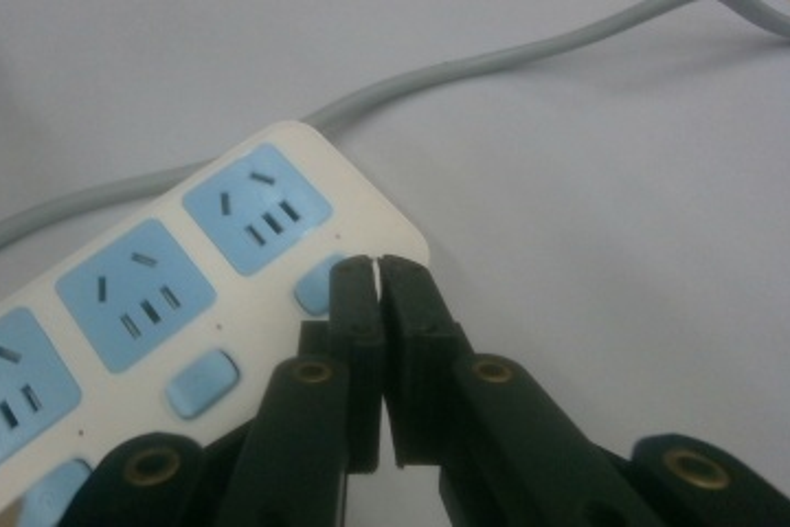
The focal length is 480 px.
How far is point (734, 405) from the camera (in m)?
0.15
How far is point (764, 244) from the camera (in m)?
0.17
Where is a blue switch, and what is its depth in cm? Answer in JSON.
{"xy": [198, 387], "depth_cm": 12.2}
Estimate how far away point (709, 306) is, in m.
0.17
